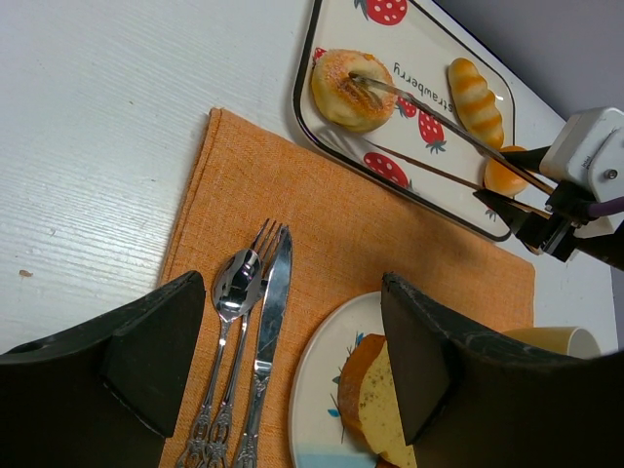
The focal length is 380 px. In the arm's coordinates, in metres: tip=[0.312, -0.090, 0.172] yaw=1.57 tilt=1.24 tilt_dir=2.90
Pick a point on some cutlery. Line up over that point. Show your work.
Cutlery: pixel (244, 323)
Spot straight below the gripper: (176, 309)
Gap right in the picture ~ 0.050 m
Gap up in the picture ~ -0.008 m
Picture right, in the arm's axes = (cos(yaw), sin(yaw)) = (cos(1.57), sin(1.57)) = (0.001, 1.000)
Picture up, in the arm's axes = (-sin(yaw), cos(yaw)) = (-1.000, 0.001)
Move = gap right * picture right + gap up * picture up = 0.050 * (0.001, 1.000) + (-0.008) * (-1.000, 0.001) = (0.008, 0.050) m
New position = tip + move = (0.312, -0.090) + (0.008, 0.050) = (0.320, -0.040) m
Length of the move = sqrt(0.008**2 + 0.050**2) = 0.051 m
Lined up to begin with (within 0.02 m)? 0.051 >= 0.02, so no
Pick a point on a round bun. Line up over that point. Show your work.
Round bun: pixel (341, 94)
Spot straight below the gripper: (176, 309)
Gap right in the picture ~ 0.120 m
Gap up in the picture ~ 0.201 m
Picture right, in the arm's axes = (cos(yaw), sin(yaw)) = (cos(1.57), sin(1.57)) = (0.001, 1.000)
Picture up, in the arm's axes = (-sin(yaw), cos(yaw)) = (-1.000, 0.001)
Move = gap right * picture right + gap up * picture up = 0.120 * (0.001, 1.000) + 0.201 * (-1.000, 0.001) = (-0.201, 0.120) m
New position = tip + move = (0.312, -0.090) + (-0.201, 0.120) = (0.111, 0.030) m
Length of the move = sqrt((-0.201)**2 + 0.120**2) = 0.234 m
Lined up to begin with (within 0.02 m)? 0.234 >= 0.02, so no
